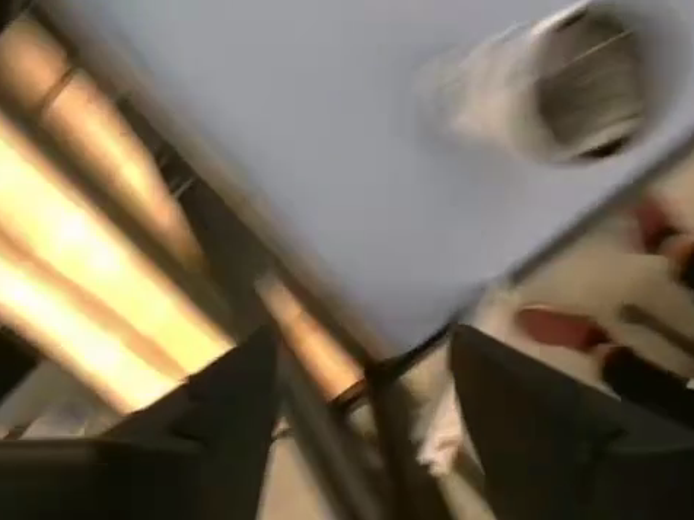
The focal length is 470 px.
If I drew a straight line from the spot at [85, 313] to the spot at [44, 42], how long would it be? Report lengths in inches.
6.5
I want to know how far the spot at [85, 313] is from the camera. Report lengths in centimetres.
30.6
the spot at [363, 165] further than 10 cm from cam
Yep
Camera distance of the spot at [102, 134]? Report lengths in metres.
0.270
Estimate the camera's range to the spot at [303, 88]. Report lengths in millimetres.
294
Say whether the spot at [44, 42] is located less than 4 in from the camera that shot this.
Nope
